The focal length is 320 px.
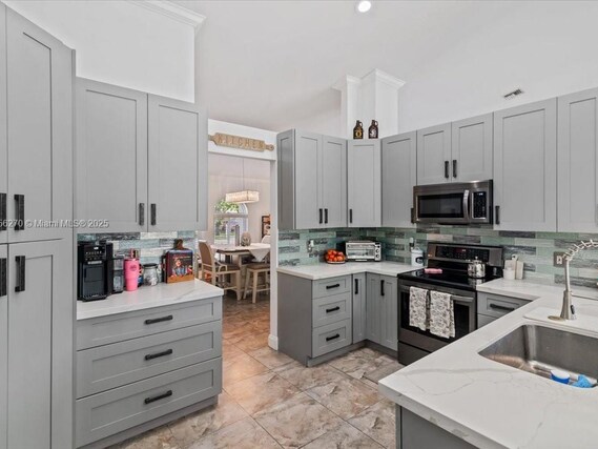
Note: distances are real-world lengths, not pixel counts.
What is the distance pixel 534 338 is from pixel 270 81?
3.58 meters

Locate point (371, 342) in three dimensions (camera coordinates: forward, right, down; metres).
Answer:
(3.53, 0.81, 1.31)

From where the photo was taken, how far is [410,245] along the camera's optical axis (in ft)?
12.3

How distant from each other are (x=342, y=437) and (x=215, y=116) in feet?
14.1

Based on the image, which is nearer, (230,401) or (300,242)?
(230,401)

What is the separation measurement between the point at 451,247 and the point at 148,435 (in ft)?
10.0

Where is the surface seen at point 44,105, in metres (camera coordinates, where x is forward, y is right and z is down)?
(1.66, -1.28, -0.60)

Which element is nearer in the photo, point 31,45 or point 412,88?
point 31,45

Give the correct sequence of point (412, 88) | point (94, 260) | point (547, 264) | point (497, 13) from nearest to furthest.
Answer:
point (94, 260), point (547, 264), point (497, 13), point (412, 88)

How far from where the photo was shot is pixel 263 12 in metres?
2.83

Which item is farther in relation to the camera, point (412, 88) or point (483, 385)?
point (412, 88)

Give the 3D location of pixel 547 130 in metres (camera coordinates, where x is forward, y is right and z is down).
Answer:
(2.41, 1.93, -0.73)

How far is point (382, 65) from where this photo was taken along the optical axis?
12.4ft

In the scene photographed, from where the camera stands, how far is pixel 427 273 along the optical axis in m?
3.06

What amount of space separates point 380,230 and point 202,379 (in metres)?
2.69

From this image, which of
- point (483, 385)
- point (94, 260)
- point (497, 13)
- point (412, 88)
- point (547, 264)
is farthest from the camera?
point (412, 88)

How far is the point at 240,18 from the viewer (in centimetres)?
285

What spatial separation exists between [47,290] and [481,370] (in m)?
2.02

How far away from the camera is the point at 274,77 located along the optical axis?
3780 mm

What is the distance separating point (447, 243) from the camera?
3.32 m

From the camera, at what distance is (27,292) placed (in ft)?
5.14

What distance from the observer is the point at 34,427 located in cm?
162

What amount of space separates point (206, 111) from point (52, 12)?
45.3 inches
